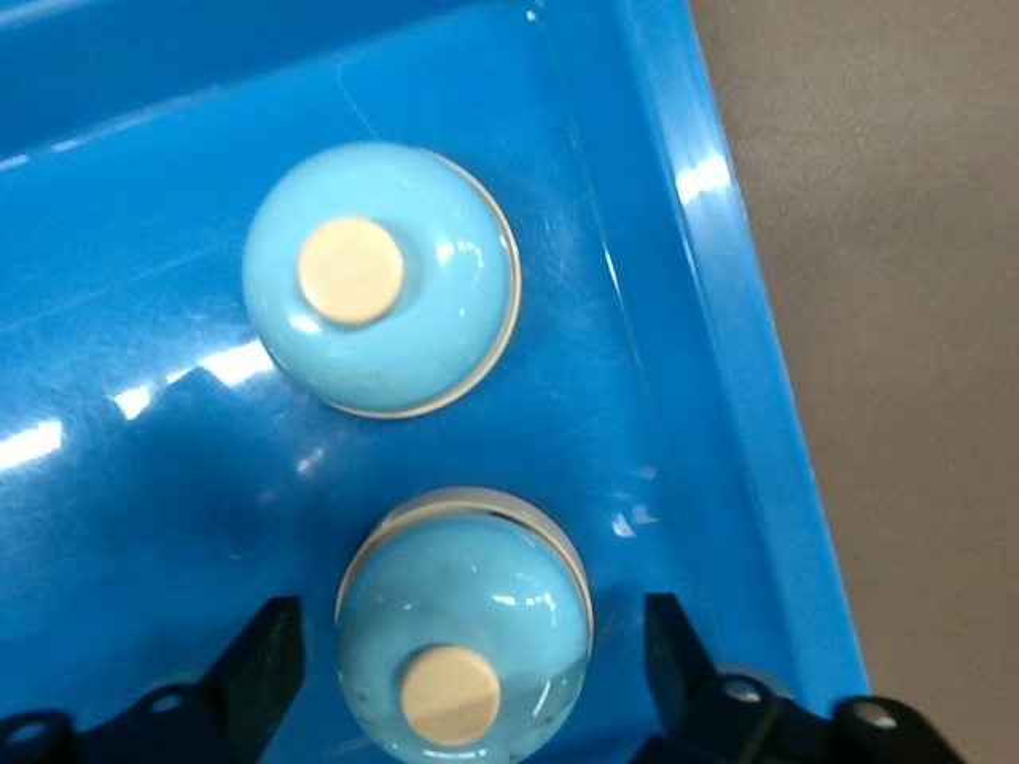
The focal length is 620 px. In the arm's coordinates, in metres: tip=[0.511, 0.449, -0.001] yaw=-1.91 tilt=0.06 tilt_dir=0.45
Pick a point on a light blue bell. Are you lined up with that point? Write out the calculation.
Light blue bell: at (460, 597)
Going straight down, the gripper lands at: (472, 608)
Gap right in the picture: about 0.002 m
Gap up in the picture: about 0.019 m
Picture right, in the arm's axes = (cos(yaw), sin(yaw)) = (cos(-1.91), sin(-1.91)) = (-0.333, -0.943)
Picture up, in the arm's axes = (-sin(yaw), cos(yaw)) = (0.943, -0.333)
Move = gap right * picture right + gap up * picture up = 0.002 * (-0.333, -0.943) + 0.019 * (0.943, -0.333) = (0.017, -0.008) m
Target = tip + move = (0.511, 0.449) + (0.017, -0.008) = (0.528, 0.441) m
Distance to move = sqrt(0.017^2 + (-0.008)^2) = 0.019 m
Lined up (within 0.02 m)? 0.019 < 0.02, so yes
